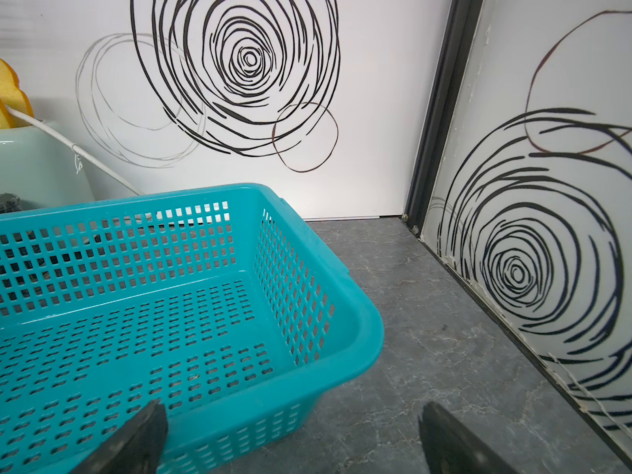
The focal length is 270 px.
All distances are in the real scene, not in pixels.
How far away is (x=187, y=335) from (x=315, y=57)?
43.0cm

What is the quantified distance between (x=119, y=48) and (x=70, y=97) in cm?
11.4

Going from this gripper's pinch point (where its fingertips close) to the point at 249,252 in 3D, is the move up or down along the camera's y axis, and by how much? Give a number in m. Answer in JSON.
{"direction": "up", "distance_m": 0.032}

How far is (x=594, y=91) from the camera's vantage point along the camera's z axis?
265mm

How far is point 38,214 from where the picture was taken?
9.34 inches

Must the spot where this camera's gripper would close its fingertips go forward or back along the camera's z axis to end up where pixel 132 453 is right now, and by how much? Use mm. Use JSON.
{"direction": "back", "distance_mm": 27}

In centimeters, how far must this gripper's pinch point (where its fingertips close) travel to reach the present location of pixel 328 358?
3.5

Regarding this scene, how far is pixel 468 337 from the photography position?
28.5cm

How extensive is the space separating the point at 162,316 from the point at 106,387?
0.08 meters

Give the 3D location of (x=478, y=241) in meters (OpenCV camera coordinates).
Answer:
(0.237, 0.006, 0.414)

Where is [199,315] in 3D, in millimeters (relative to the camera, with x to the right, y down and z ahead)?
(-128, 80, 278)

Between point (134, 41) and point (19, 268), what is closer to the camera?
point (19, 268)

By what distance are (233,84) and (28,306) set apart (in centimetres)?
39.1

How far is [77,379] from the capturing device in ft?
0.70

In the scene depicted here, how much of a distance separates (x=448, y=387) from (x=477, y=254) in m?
0.24

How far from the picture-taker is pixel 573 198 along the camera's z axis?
28.7 cm

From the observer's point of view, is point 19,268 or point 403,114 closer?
point 19,268

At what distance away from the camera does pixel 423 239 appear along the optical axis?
551mm

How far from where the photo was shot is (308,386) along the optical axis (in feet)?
0.38

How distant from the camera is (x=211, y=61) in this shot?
412mm

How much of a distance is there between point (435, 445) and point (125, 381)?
0.24 metres

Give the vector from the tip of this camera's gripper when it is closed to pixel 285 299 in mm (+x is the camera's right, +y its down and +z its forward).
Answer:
(-22, 5, 153)

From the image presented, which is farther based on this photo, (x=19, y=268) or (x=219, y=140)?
(x=219, y=140)

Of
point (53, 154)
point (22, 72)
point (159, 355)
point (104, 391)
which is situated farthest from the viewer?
point (22, 72)

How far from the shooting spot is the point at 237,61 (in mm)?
419

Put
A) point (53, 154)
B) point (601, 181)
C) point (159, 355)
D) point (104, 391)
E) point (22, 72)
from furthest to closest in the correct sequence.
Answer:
point (22, 72), point (53, 154), point (601, 181), point (159, 355), point (104, 391)

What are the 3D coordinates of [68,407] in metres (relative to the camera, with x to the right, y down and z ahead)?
(-0.196, 0.126, 0.193)
